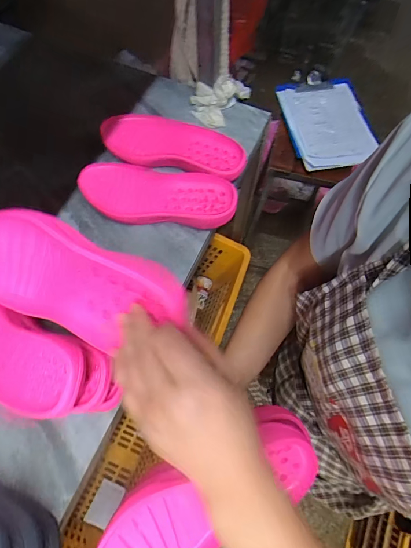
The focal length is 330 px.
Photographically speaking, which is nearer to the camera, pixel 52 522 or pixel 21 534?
pixel 21 534

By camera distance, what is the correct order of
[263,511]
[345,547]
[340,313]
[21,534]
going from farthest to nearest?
[345,547] > [21,534] > [340,313] > [263,511]

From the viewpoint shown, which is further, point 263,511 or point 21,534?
point 21,534

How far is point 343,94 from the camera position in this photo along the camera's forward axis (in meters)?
0.947

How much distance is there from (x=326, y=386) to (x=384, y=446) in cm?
7.0

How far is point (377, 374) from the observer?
0.248 meters

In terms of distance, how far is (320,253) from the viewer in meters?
0.367

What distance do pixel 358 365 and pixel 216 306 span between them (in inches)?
33.69

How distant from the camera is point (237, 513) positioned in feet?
0.695

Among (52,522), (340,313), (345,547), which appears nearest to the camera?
(340,313)

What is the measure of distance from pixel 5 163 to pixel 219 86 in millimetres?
398

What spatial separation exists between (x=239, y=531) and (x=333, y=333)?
16.5cm

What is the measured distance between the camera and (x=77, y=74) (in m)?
0.642

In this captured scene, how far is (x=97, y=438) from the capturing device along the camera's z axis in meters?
0.418

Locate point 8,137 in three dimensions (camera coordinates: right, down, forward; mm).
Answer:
(-390, -271, 648)

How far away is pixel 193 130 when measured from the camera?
55.6cm

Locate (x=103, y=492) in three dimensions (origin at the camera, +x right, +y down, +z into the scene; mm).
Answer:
(-340, 727, 1088)

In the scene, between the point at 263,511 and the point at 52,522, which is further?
the point at 52,522

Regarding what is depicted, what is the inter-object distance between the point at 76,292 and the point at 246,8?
35.20 inches

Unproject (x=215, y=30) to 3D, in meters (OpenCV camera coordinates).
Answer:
(0.016, -0.394, 0.529)

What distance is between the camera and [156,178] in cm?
52.1

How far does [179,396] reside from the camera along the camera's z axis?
0.200 m

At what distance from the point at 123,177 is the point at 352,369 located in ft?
1.412
